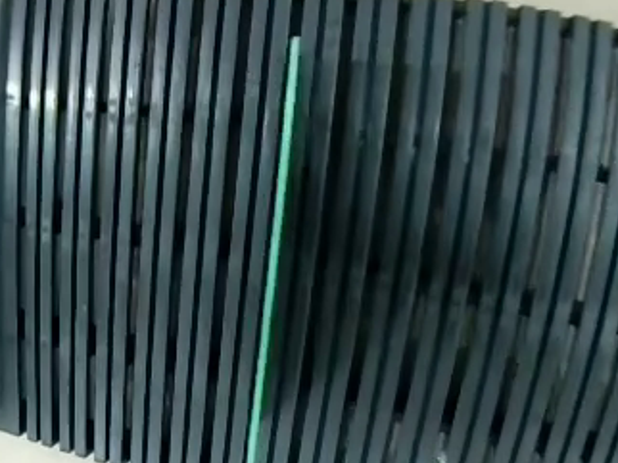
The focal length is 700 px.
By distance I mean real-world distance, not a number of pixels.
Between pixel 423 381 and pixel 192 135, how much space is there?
103 mm

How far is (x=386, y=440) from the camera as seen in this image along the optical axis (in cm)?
21.3

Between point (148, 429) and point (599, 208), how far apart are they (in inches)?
6.56

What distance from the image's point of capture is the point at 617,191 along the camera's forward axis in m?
0.187

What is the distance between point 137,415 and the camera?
0.756 ft

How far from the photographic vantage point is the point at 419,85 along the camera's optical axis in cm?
19.5

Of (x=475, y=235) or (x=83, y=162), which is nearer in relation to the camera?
(x=475, y=235)

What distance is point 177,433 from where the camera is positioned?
0.228 meters

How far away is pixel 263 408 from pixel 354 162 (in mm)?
84

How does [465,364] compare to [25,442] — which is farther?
[25,442]

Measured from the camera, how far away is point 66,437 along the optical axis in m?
0.239

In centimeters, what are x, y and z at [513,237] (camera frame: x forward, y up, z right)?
(19.8, -0.1, 6.0)

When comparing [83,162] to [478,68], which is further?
[83,162]

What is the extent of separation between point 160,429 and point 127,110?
0.109m

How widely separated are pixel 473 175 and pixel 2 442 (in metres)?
0.226

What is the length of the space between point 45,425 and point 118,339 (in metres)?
0.050

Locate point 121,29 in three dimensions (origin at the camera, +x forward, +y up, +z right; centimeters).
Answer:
(21.0, 6.5, -5.8)

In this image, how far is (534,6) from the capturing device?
18.7 centimetres

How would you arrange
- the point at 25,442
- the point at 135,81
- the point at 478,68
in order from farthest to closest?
the point at 25,442 > the point at 135,81 > the point at 478,68

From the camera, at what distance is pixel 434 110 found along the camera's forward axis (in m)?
0.196

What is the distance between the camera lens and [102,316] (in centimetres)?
22.7

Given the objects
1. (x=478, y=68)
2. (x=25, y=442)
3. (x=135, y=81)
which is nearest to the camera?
(x=478, y=68)

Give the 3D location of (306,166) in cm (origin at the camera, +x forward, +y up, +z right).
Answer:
(20.7, 2.0, -0.1)
